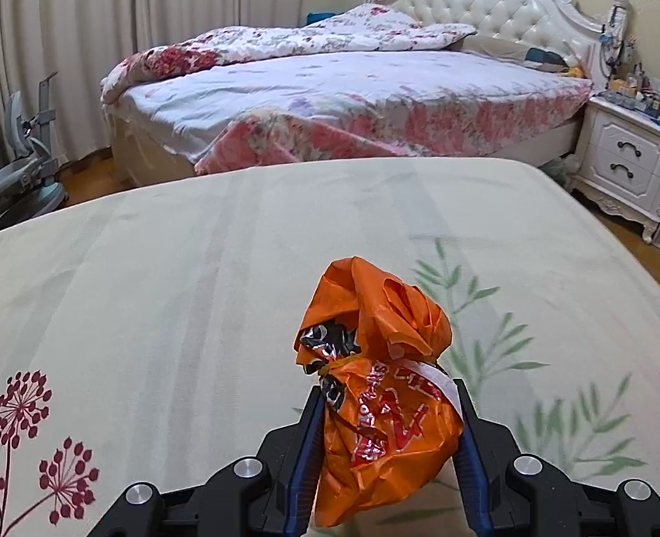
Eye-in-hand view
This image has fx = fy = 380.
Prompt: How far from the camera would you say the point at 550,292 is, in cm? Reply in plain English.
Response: The range from the camera to the point at 550,292 is 20.4 centimeters.

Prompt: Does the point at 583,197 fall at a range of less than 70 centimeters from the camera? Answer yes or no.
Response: No.

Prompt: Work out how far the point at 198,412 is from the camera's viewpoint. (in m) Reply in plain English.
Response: The point at 198,412 lies at roughly 0.156 meters from the camera.

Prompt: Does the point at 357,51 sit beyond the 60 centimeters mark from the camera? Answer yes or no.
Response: Yes.

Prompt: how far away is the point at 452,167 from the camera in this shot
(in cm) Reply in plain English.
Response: Relative to the camera, the point at 452,167 sits at a depth of 34.5 centimeters.

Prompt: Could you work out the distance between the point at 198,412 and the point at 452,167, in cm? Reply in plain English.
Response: A straight line from the point at 198,412 to the point at 452,167 would be 30.8 centimeters long.

